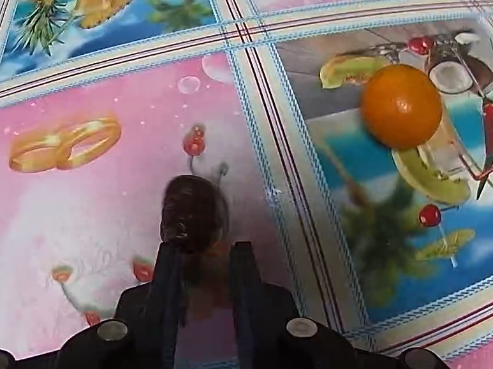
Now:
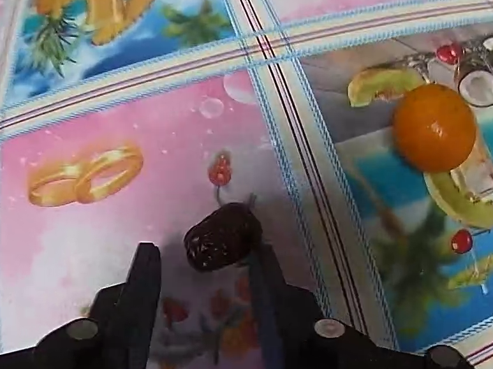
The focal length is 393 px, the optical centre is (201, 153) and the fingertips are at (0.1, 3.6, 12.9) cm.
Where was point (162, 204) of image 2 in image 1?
[137, 171]
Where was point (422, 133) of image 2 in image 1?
[388, 108]
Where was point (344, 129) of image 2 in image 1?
[315, 107]
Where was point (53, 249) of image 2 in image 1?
[29, 212]
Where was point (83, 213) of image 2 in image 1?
[61, 179]
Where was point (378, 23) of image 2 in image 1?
[353, 16]
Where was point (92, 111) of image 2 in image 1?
[76, 86]
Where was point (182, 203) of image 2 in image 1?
[157, 171]
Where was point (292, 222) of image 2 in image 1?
[261, 191]
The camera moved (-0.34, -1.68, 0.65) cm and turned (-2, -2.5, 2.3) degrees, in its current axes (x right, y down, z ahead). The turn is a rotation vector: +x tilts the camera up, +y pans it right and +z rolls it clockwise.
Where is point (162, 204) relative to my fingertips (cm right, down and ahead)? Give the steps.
In image 1: (137, 171)
Lens distortion: small
Corrected for the turn = (137, 171) rotated by (2, 2.5, -2.3) degrees = (155, 159)
Disparity in y = 159 − 204 = -45 px
Pixels from centre = 159 − 153 = 6 px
Depth = (focal length × move down − pixels from centre × move ahead) / disparity = (393 × (-1.68) − 6 × 0.65) / (-45) = (-660.24 − 3.9) / (-45) = -664.14 / (-45) = 14.8 cm
Right of the camera = (x − centre x) × depth / focal length = (162 − 201) × 14.8 / 393 = -1.5 cm
Down from the camera = (y − centre y) × depth / focal length = (204 − 153) × 14.8 / 393 = 1.9 cm
Offset = (right, down, depth) − fingertips = (-1.5, 1.9, 14.8) − (0.1, 3.6, 12.9) = (-1.6, -1.7, 1.9) cm
Between the fingers? no
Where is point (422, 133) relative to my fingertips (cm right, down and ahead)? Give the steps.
In image 1: (388, 108)
Lens distortion: significant, but it mostly cancels in the depth
Corrected for the turn = (388, 108) rotated by (2, 2.5, -2.3) degrees = (408, 85)
Disparity in y = 85 − 133 = -48 px
Pixels from centre = 85 − 153 = -68 px
Depth = (focal length × move down − pixels from centre × move ahead) / disparity = (393 × (-1.68) − (-68) × 0.65) / (-48) = (-660.24 − (-44.2)) / (-48) = -616.04 / (-48) = 12.8 cm
Right of the camera ≈ 8.1 cm
Down from the camera ≈ -0.7 cm
Offset = (right, down, depth) − fingertips = (8.1, -0.7, 12.8) − (0.1, 3.6, 12.9) = (8.0, -4.3, -0.1) cm
Between the fingers? no
